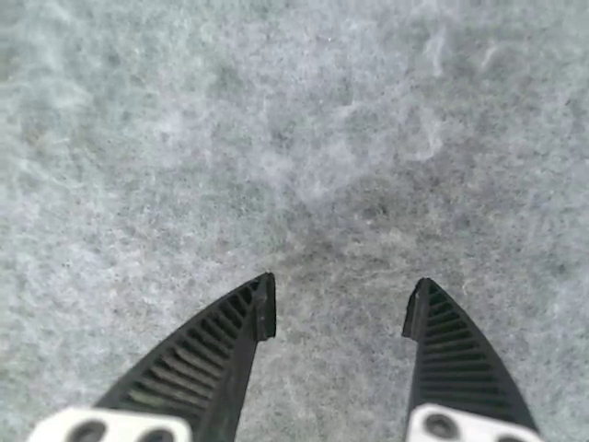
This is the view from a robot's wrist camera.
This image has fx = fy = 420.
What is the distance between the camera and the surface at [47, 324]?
5.5 inches or so.
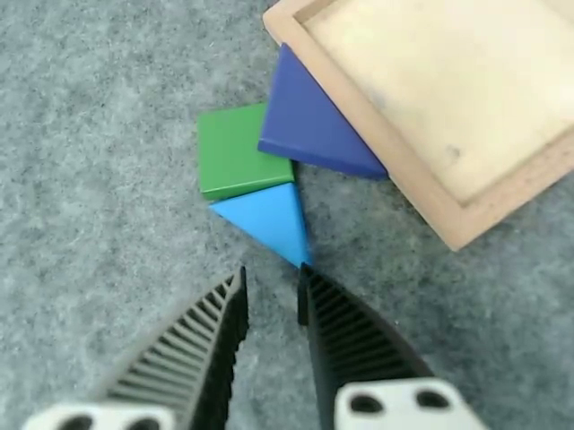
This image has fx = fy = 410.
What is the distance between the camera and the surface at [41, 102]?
7.7 inches or so.
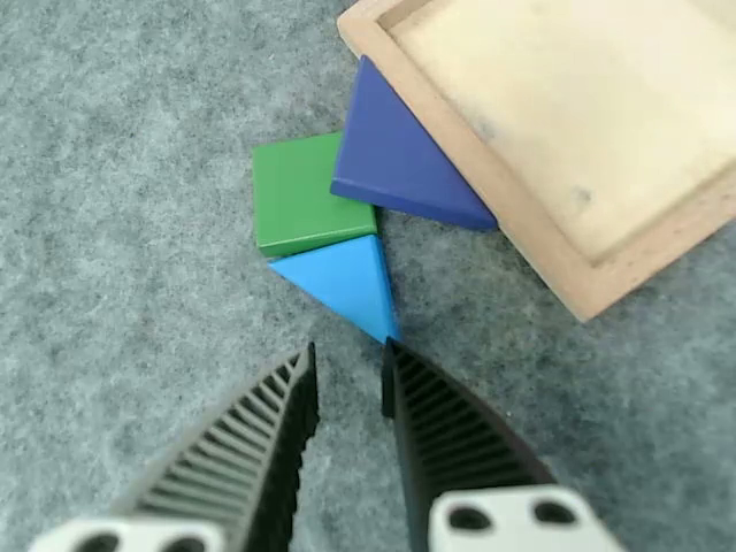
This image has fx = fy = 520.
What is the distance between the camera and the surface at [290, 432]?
3.9 inches or so.
